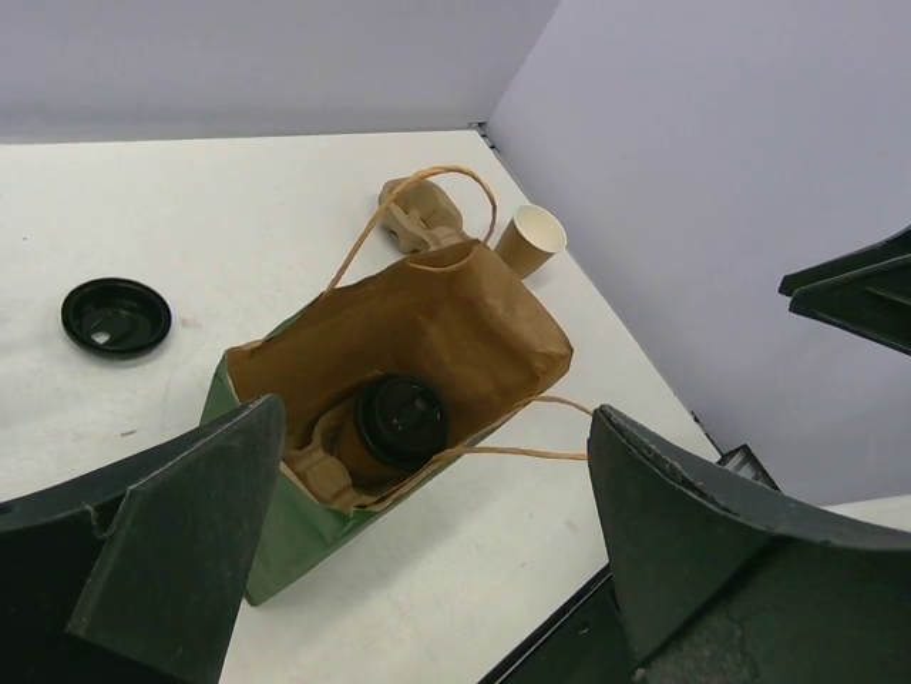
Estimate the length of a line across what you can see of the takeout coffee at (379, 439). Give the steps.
Physical size: about 10.5 cm
Opposite edges: (346, 467), (436, 392)
Size in the image = sqrt((436 - 346)^2 + (467 - 392)^2) = 117 px
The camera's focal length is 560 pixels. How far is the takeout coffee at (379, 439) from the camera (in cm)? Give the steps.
Distance = focal length * physical size / size in the image = 560 * 10.5 / 117 = 50.3 cm
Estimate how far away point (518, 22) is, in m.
0.891
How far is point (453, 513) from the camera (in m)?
0.593
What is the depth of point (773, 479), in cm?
85.7
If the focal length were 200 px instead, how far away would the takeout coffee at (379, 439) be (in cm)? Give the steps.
Distance = focal length * physical size / size in the image = 200 * 10.5 / 117 = 17.9 cm
